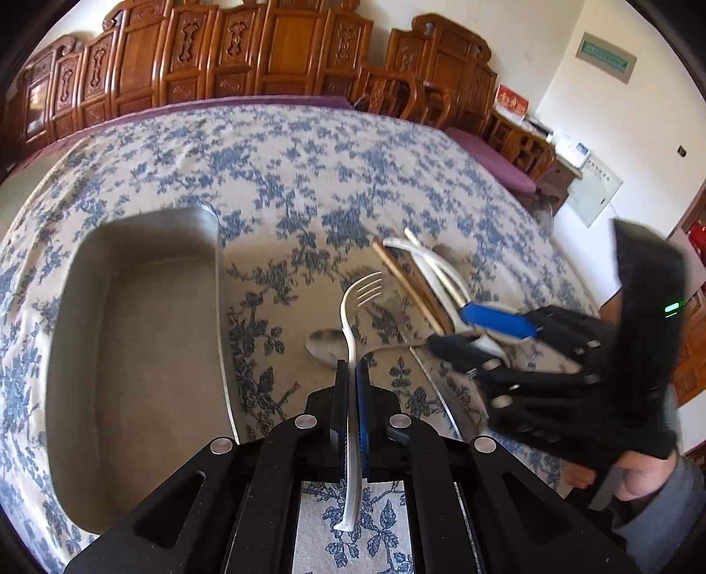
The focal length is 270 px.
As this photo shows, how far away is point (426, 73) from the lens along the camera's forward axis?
0.976 m

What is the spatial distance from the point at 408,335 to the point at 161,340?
0.624 feet

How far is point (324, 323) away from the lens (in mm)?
203

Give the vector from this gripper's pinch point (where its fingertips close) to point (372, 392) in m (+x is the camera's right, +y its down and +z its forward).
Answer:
(0.008, 0.000, -0.033)

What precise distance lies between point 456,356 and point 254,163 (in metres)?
0.333

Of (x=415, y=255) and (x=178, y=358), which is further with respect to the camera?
(x=415, y=255)

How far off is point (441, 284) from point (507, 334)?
8.9cm

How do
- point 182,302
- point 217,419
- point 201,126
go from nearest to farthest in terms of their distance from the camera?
point 217,419 < point 182,302 < point 201,126

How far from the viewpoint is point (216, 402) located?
14.8 cm

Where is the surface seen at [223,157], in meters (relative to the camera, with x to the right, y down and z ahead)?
(-0.180, -0.199, 0.309)

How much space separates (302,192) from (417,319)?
0.629 feet

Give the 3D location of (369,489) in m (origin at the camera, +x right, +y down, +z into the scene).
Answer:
(0.011, 0.117, 0.140)

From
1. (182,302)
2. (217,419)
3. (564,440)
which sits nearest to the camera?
(564,440)

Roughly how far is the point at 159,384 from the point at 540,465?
0.313 metres

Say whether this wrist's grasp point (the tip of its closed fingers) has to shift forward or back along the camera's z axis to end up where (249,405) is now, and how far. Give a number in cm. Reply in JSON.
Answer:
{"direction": "forward", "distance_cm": 2.3}

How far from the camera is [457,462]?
6.5 cm

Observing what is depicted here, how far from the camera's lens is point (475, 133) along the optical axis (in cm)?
126.6

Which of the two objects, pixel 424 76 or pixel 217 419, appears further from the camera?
pixel 424 76

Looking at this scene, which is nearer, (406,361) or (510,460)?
(510,460)

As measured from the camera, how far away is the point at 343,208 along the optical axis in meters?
0.294

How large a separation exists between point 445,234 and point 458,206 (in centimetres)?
9.6

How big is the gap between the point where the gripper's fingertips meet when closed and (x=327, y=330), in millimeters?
73

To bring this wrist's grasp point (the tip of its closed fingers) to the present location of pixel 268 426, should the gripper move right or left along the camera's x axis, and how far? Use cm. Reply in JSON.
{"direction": "left", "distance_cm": 5.2}

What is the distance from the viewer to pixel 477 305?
18.7 centimetres

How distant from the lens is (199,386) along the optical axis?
0.150 metres

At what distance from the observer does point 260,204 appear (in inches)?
10.42

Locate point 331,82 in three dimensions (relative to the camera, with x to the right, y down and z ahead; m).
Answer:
(-0.094, -0.982, 0.929)
